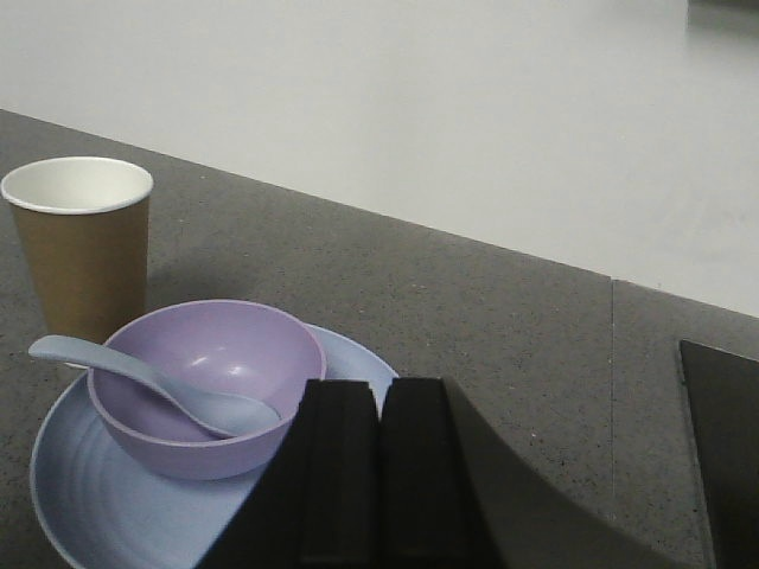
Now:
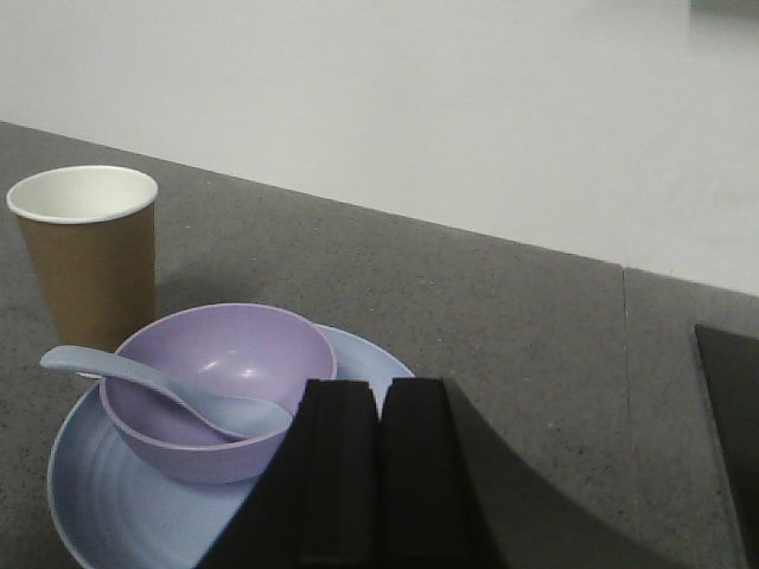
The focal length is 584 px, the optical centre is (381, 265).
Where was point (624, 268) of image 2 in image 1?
[613, 281]
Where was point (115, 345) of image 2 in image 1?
[104, 337]
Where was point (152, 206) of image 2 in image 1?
[147, 200]
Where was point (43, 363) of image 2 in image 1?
[31, 351]
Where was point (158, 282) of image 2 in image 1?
[149, 275]
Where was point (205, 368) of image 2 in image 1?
[194, 363]
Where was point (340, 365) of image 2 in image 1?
[330, 366]
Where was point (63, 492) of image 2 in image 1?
[46, 482]
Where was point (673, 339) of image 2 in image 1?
[657, 354]
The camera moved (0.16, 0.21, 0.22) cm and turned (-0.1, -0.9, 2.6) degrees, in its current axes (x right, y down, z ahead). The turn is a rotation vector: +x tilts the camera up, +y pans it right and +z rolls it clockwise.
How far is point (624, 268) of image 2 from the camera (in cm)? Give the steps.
In image 1: (613, 281)
Lens distortion: small
With the camera's turn undone = (613, 281) rotated by (0.1, 0.9, -2.6) degrees = (624, 269)
Shift in y = 269 - 268 = 1 px, too small to triangulate
Depth ~ 65.2 cm
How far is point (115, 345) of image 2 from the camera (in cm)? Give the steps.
In image 1: (104, 337)
Lens distortion: small
With the camera's turn undone = (104, 337) rotated by (0.1, 0.9, -2.6) degrees = (119, 348)
Shift in x = 119 - 115 = 4 px, too small to triangulate
Depth ~ 41.1 cm
